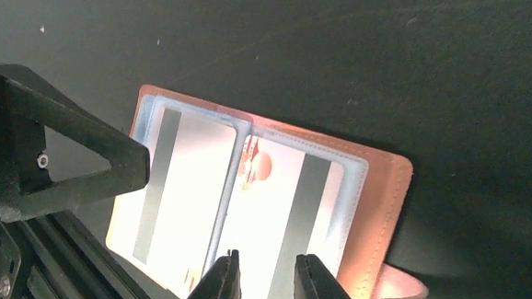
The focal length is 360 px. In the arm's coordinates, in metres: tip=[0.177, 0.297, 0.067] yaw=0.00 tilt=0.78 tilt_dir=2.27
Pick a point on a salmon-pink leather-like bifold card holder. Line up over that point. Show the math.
Salmon-pink leather-like bifold card holder: at (271, 190)
Spot straight below the gripper: (337, 248)
Gap right in the picture ≈ -0.030 m
Gap up in the picture ≈ 0.022 m
Picture right, in the arm's axes = (cos(yaw), sin(yaw)) = (cos(0.00), sin(0.00)) = (1.000, 0.000)
Picture up, in the arm's axes = (-sin(yaw), cos(yaw)) = (0.000, 1.000)
Move = gap right * picture right + gap up * picture up = -0.030 * (1.000, 0.000) + 0.022 * (0.000, 1.000) = (-0.030, 0.022) m
Goal = tip + move = (0.177, 0.297) + (-0.030, 0.022) = (0.147, 0.319) m
Distance to move = sqrt((-0.030)^2 + 0.022^2) = 0.037 m
Already lined up (within 0.02 m)? 0.037 >= 0.02, so no
